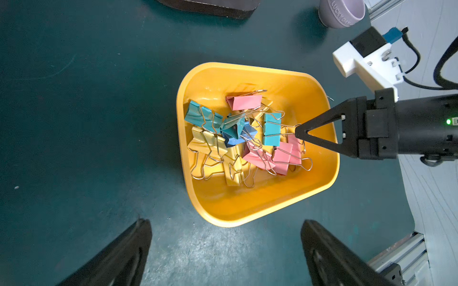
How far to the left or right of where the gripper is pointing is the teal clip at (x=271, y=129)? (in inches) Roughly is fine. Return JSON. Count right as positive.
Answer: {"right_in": 3}
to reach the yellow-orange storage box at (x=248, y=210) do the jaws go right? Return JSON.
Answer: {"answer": true}
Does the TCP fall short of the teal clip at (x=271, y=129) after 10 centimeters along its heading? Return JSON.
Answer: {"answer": true}
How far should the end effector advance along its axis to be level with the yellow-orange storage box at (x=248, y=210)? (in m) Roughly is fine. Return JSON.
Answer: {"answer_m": 0.06}
